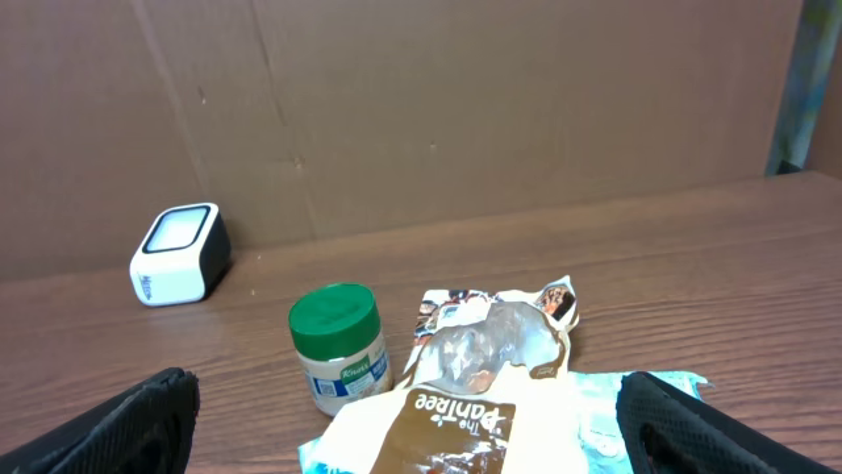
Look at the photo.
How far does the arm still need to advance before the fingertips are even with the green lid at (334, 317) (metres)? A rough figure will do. The forward offset of the green lid at (334, 317) from the gripper's fingertips along the tool axis is 0.18 metres.
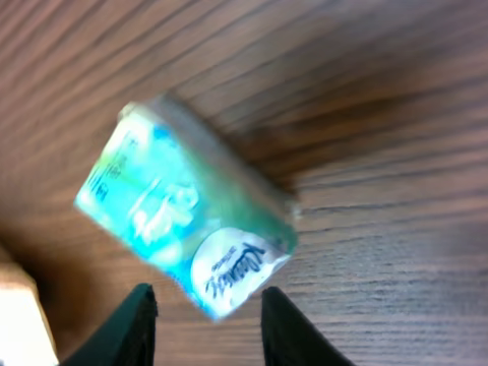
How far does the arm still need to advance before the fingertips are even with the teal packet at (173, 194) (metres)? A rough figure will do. The forward offset of the teal packet at (173, 194) from the gripper's fingertips along the tool axis is 0.02 metres.
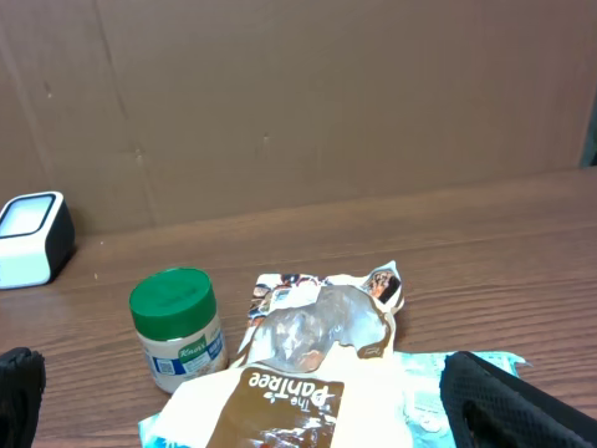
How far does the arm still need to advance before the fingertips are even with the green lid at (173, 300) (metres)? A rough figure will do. The forward offset of the green lid at (173, 300) from the gripper's fingertips along the tool axis is 0.18 metres.
